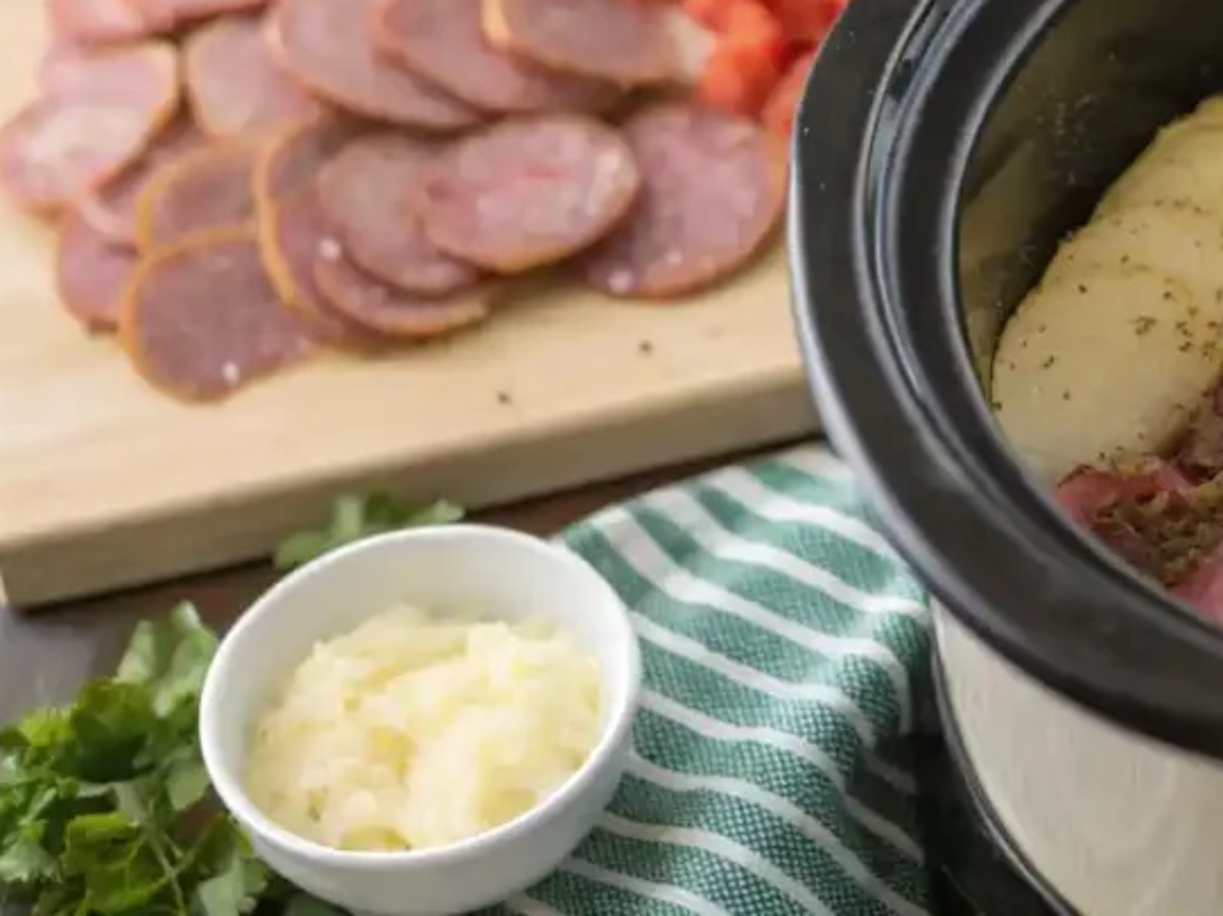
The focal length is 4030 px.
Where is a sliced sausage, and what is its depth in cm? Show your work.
Position in the image: (471, 55)
Edge pixels: (383, 5), (597, 111)
Span in pixels = sqrt((597 - 383)^2 + (111 - 5)^2) = 239 px
Physical span ≈ 6.2 cm
Distance from the camera = focal length * physical span / span in pixels = 4030 * 6.2 / 239 = 104.5 cm
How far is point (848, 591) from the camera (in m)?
0.915
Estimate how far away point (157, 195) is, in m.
1.009
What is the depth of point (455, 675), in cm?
86.8
